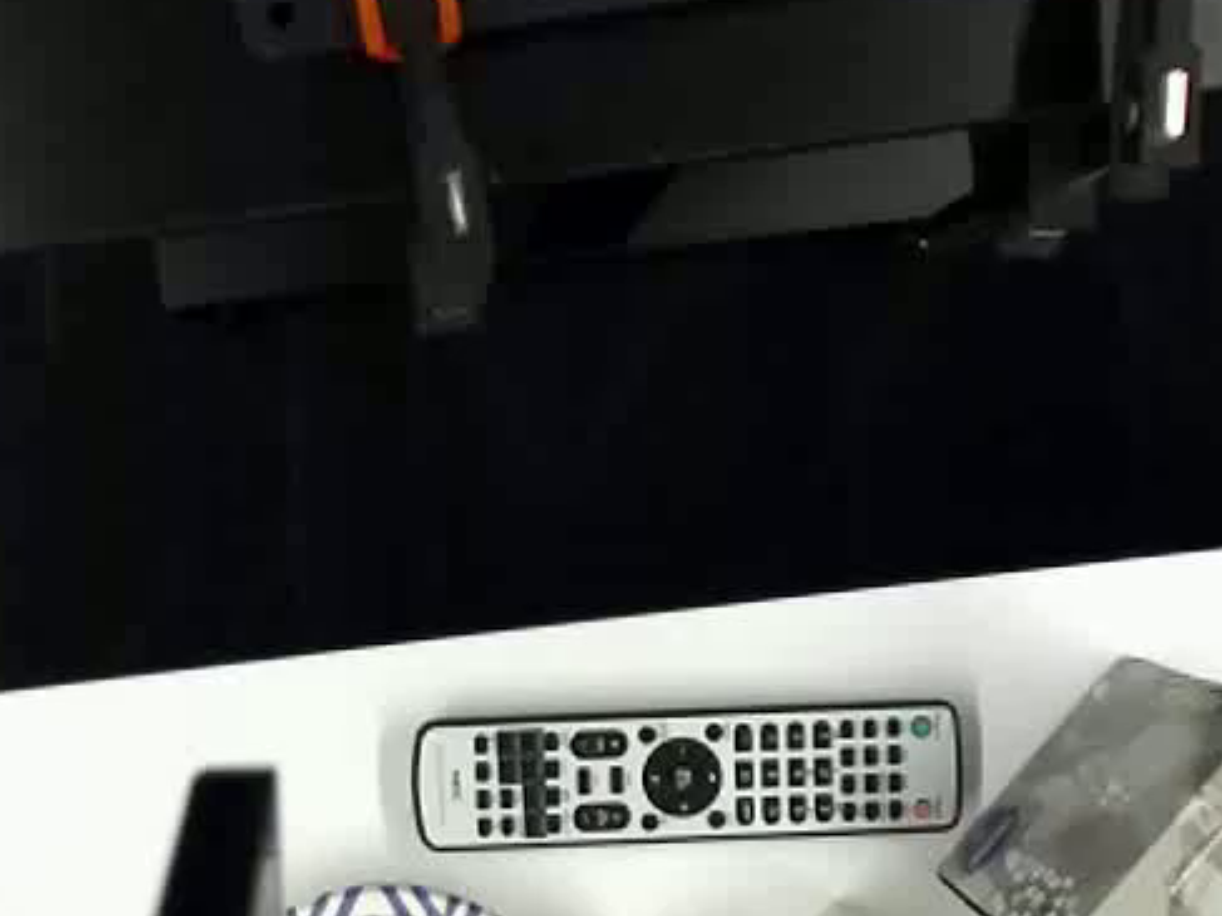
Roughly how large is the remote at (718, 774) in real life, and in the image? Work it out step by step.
Physical span ≈ 20.0 cm
Opposite edges: (414, 786), (958, 765)
Span in the image = sqrt((958 - 414)^2 + (786 - 765)^2) = 544 px
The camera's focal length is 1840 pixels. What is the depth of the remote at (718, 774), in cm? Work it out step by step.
Depth = focal length * physical span / span in the image = 1840 * 20.0 / 544 = 67.6 cm
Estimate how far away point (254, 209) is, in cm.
54.8
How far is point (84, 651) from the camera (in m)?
1.435
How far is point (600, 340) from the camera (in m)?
1.417
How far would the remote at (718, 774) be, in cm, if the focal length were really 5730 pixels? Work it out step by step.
Depth = focal length * physical span / span in the image = 5730 * 20.0 / 544 = 210.7 cm
